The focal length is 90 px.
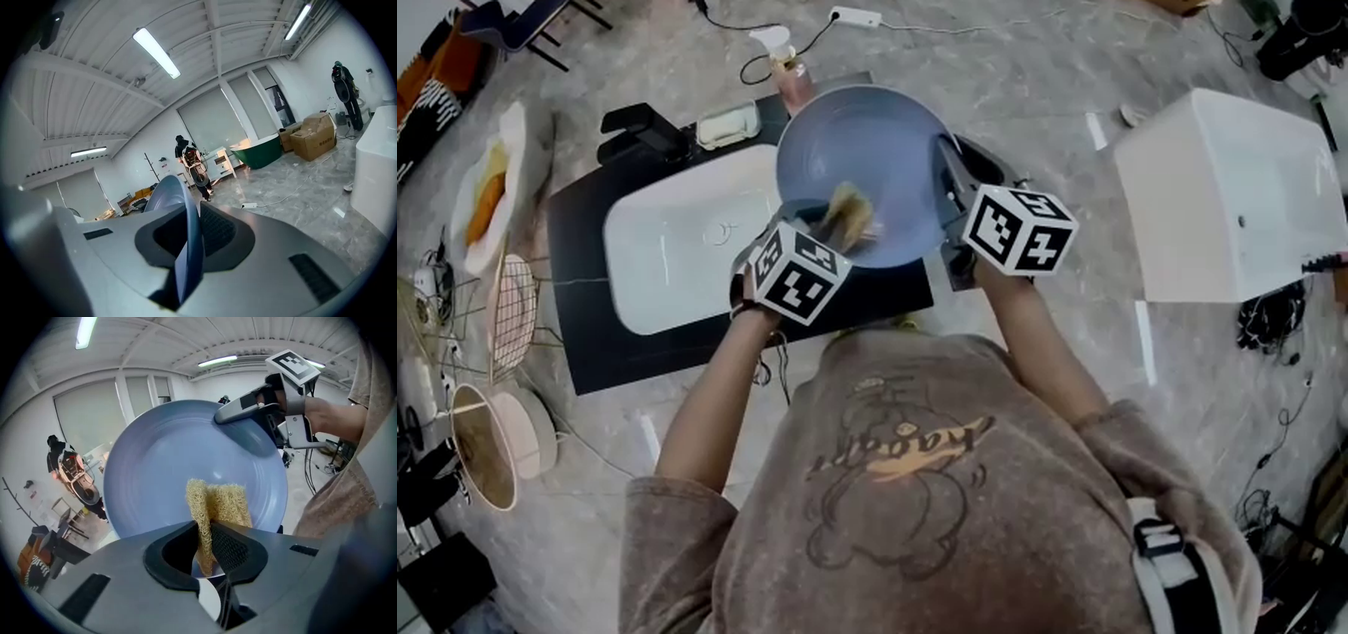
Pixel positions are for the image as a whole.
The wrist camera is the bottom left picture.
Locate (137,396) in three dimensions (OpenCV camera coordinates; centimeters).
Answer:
(-185.2, -226.4, 190.4)

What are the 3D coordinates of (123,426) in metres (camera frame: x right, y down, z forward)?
(-2.073, -1.273, 1.883)

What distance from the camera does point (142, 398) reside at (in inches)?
80.44

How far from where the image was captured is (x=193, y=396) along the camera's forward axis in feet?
11.735

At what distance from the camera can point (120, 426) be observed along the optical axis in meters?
1.827

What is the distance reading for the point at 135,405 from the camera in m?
1.958

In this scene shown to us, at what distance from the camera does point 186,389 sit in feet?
10.345

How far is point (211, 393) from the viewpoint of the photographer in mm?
3381

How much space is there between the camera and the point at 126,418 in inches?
73.08

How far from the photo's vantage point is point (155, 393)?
7.266 ft

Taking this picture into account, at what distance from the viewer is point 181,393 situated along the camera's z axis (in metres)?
3.041
